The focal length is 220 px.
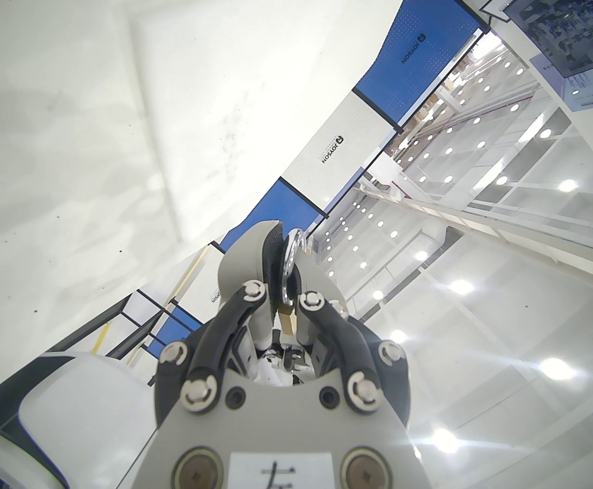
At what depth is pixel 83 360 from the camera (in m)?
0.401

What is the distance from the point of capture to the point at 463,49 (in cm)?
236.2

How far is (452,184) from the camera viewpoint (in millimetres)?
9307

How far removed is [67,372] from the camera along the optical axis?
362 mm

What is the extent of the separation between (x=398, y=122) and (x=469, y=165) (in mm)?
9100

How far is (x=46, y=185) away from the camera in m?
0.094

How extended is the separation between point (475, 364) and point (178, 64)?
996.9cm

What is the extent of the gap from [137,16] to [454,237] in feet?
37.681

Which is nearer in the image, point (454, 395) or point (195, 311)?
point (195, 311)

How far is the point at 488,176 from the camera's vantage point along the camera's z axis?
8.192 metres

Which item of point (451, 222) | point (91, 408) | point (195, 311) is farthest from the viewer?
point (451, 222)

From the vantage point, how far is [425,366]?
793.4cm

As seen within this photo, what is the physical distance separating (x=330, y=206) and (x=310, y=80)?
3.102 meters

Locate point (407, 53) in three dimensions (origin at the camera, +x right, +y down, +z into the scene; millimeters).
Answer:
(1438, -2322, 2503)

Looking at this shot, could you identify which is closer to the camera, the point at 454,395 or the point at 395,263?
the point at 454,395

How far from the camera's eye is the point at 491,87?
8280mm

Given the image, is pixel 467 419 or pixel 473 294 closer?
pixel 467 419

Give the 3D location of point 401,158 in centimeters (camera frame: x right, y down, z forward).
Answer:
(598.3, -461.5, 1150.2)

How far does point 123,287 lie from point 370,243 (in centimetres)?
1197.1

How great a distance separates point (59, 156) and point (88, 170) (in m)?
0.019

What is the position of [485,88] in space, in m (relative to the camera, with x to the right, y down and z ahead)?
(8.413, -6.736, 8.623)

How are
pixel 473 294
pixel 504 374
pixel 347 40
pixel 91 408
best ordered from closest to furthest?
pixel 347 40 → pixel 91 408 → pixel 504 374 → pixel 473 294

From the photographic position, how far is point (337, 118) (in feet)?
9.486
